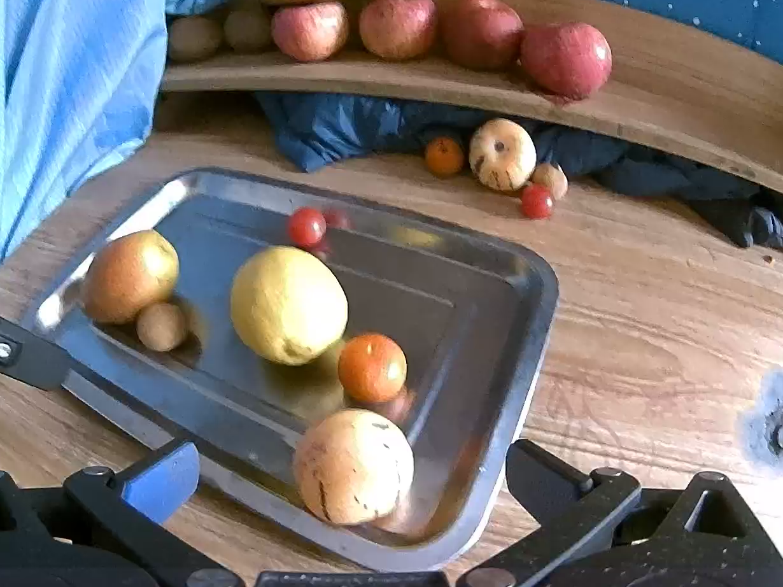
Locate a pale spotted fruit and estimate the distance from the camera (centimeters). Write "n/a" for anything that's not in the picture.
(353, 467), 16 cm
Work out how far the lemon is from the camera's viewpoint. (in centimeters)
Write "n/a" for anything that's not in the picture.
21
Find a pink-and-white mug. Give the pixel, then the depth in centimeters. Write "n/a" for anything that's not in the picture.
n/a
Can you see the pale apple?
yes
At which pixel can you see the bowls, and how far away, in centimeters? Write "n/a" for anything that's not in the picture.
n/a
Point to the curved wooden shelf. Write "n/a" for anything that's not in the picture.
(665, 82)
